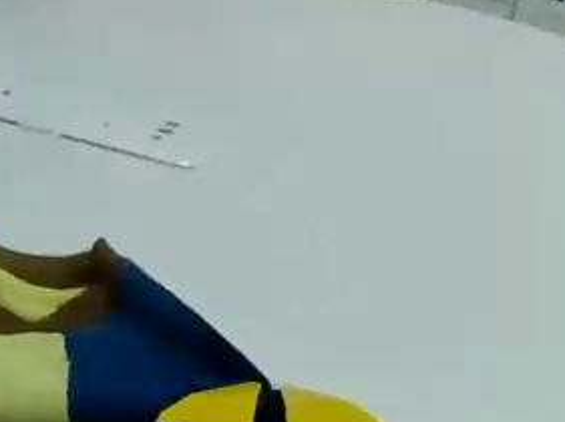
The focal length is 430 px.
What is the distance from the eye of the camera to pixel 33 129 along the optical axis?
29.7 cm

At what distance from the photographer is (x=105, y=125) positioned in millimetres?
301

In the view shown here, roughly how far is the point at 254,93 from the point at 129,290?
0.236m

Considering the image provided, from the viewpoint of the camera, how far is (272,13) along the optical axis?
1.759 feet

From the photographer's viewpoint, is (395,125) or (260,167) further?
(395,125)

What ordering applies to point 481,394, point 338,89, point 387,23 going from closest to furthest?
point 481,394, point 338,89, point 387,23

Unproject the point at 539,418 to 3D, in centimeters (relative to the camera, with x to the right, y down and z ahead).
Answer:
(11.2, 9.1, 14.4)

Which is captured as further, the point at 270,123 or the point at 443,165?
the point at 270,123

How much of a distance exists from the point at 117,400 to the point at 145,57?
0.376 m

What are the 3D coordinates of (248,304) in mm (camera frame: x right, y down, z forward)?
(-15, 43, 190)

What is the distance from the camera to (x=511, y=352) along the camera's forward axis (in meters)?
0.171

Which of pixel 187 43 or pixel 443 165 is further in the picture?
pixel 187 43

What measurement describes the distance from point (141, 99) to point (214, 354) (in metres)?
0.261

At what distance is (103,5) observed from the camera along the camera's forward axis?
0.589 m

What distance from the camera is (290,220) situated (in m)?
0.234

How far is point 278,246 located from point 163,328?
0.089 m

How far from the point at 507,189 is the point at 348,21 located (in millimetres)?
358

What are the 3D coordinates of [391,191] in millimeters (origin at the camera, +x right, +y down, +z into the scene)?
(67, -11, 255)

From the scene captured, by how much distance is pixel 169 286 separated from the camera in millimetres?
194

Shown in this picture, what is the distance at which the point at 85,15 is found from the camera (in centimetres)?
55.2

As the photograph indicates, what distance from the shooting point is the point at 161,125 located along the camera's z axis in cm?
30.3

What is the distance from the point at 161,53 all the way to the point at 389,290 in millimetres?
347

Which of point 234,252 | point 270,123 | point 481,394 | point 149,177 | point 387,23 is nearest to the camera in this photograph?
point 481,394
